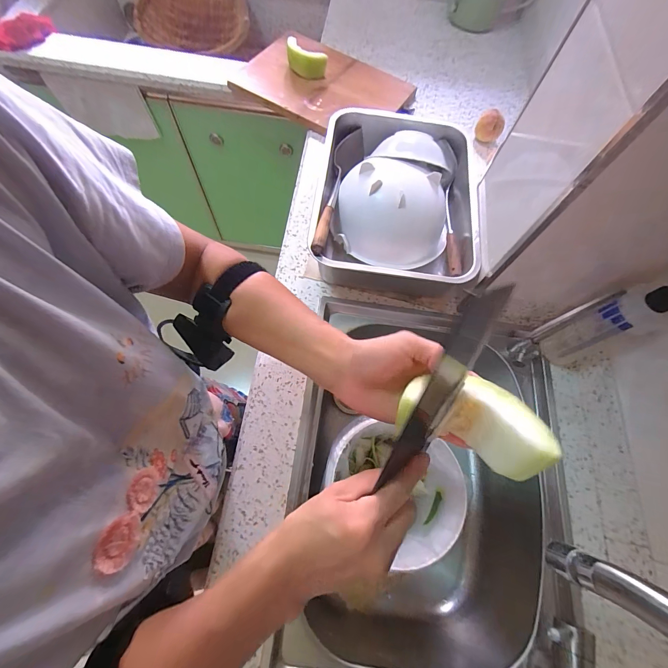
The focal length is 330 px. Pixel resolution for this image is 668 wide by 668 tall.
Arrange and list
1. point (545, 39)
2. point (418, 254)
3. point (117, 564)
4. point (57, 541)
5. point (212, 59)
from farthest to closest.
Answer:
point (545, 39)
point (212, 59)
point (418, 254)
point (117, 564)
point (57, 541)

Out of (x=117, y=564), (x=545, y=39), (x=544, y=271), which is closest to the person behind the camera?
(x=117, y=564)

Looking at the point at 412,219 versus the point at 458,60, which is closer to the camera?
the point at 412,219

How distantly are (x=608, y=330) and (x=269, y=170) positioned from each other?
98.4 cm

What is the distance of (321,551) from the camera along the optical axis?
0.23 m

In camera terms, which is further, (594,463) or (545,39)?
(545,39)

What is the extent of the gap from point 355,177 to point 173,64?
601 millimetres

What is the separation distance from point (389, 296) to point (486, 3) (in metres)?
1.04

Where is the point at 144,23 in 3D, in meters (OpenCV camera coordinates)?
(-0.591, -0.969, 1.016)

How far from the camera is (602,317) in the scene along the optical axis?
1.539 feet

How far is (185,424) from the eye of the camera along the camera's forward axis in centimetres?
33.6

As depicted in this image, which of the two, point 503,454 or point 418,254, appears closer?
point 503,454

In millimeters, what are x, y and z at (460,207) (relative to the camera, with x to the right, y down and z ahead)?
(252, -251, 647)

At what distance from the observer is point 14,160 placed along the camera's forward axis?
17.2cm

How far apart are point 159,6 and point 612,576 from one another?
1.60 metres

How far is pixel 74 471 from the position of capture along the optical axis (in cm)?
21.4

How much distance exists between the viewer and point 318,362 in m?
0.30

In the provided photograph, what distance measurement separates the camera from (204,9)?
3.420 feet

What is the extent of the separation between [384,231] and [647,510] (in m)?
0.55

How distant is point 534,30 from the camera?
0.91m

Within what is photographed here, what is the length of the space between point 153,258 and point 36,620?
23.9 centimetres

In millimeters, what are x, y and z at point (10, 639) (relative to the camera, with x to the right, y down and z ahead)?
(-165, 156, 166)

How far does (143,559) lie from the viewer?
10.37 inches
